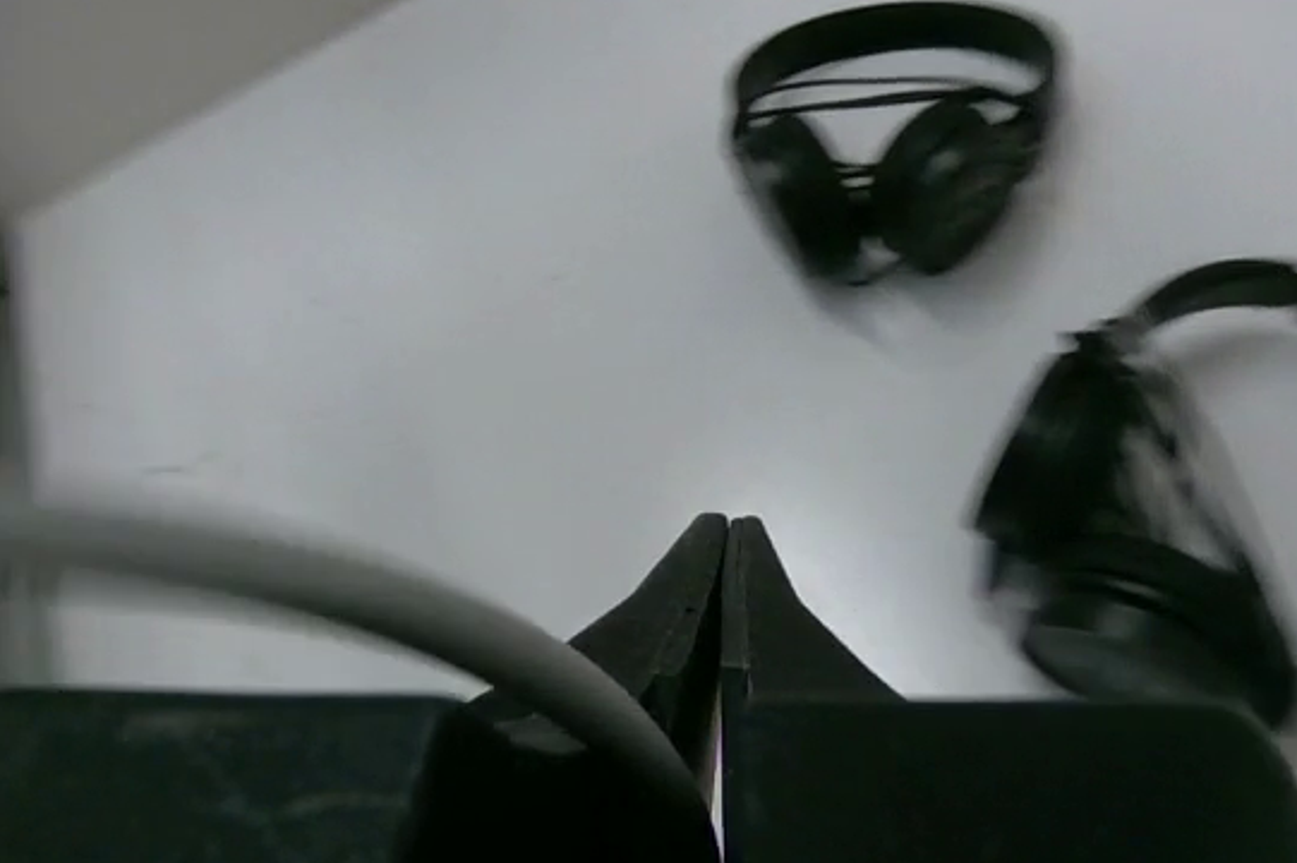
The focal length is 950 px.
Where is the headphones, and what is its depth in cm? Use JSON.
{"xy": [931, 197], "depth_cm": 35.5}
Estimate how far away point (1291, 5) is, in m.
0.432
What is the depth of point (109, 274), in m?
0.537
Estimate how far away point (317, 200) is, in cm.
52.6
